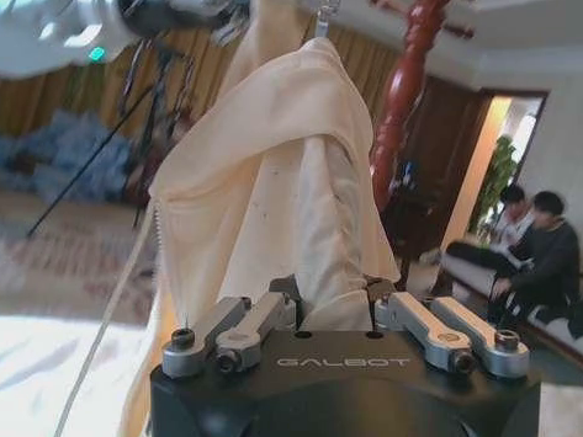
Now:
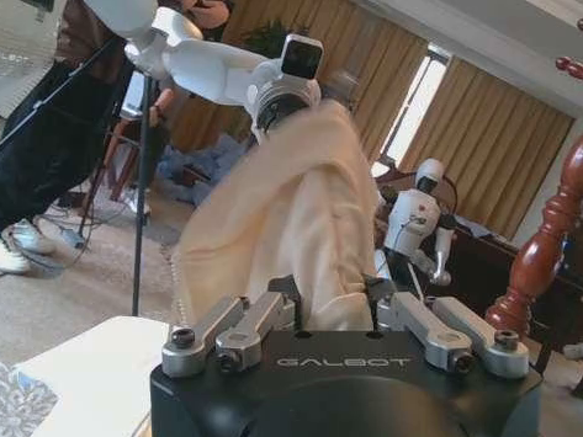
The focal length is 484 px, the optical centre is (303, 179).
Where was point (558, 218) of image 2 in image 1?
[388, 140]
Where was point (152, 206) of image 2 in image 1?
out of view
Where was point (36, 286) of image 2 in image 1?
out of view
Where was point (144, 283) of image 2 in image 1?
out of view
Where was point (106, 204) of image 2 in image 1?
out of view
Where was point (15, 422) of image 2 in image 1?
out of view
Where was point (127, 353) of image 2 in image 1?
out of view
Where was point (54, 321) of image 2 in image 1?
out of view
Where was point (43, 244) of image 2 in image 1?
out of view
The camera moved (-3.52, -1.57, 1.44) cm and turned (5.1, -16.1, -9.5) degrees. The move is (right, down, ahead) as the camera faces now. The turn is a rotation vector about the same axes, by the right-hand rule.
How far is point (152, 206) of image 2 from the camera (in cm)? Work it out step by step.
Match in image 1: out of view, so can't triangulate
Depth ≈ 337.5 cm
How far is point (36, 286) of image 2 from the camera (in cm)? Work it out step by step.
Match in image 1: out of view, so can't triangulate
Depth ≈ 180.4 cm
